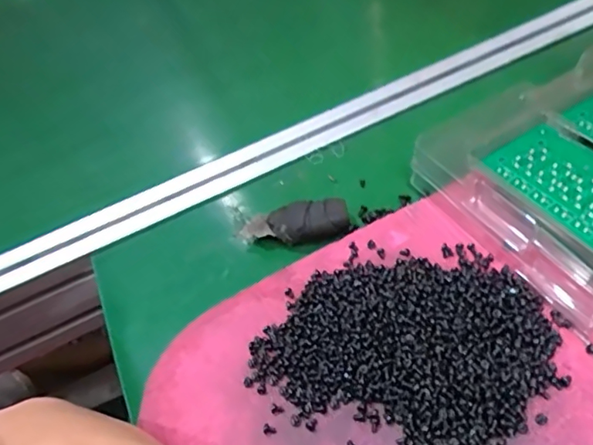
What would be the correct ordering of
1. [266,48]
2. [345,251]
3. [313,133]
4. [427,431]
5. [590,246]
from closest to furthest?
[427,431] < [590,246] < [345,251] < [313,133] < [266,48]

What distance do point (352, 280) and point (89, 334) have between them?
24.9cm

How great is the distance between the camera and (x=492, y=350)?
0.29m

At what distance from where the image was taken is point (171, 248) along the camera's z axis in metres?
0.40

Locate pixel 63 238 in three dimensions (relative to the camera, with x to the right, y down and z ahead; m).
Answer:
(-0.184, 0.013, 0.440)

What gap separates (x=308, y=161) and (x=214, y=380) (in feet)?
0.61

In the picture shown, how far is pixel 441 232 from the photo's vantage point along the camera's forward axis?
35.1cm

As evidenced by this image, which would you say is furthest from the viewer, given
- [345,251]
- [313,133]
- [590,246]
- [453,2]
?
[453,2]

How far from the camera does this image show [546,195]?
0.33 meters

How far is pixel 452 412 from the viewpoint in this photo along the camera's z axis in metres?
0.27

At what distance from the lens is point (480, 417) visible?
27.0 centimetres

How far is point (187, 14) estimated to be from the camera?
83.7cm

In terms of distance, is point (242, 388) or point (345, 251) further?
point (345, 251)

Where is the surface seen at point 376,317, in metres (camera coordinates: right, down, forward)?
(0.044, 0.052, 0.304)

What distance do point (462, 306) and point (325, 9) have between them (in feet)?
3.32

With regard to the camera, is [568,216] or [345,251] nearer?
[568,216]

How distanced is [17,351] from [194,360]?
0.22m

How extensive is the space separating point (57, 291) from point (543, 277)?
1.141 feet

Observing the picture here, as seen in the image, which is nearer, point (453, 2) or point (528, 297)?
point (528, 297)

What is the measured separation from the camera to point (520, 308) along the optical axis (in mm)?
303

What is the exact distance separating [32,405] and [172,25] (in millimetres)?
621

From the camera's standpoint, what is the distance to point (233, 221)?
0.41 meters

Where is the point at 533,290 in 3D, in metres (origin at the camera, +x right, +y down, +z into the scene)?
(0.134, 0.038, 0.315)
